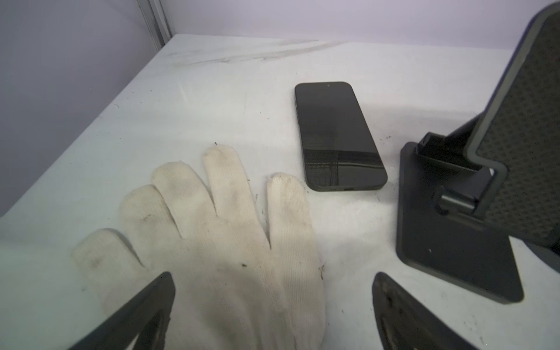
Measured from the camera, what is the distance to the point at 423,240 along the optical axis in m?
0.139

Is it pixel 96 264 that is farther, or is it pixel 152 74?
pixel 152 74

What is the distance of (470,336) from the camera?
4.45 inches

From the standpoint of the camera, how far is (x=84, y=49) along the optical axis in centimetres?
25.0

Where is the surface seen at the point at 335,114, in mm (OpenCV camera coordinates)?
(69, -62, 226)

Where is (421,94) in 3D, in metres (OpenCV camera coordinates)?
(0.188, -0.095, 0.255)

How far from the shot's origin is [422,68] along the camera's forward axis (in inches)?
11.55

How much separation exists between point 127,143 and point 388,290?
9.88 inches

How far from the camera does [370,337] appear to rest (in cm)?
11.3

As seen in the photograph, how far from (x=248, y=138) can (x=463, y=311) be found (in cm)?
20.4

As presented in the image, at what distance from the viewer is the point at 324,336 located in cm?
11.4

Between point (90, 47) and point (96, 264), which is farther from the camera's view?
point (90, 47)

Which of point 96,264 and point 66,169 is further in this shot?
point 66,169

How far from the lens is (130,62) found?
0.318m

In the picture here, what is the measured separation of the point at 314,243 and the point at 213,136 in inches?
5.70

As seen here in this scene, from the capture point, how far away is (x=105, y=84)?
278 millimetres

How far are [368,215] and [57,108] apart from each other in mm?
346
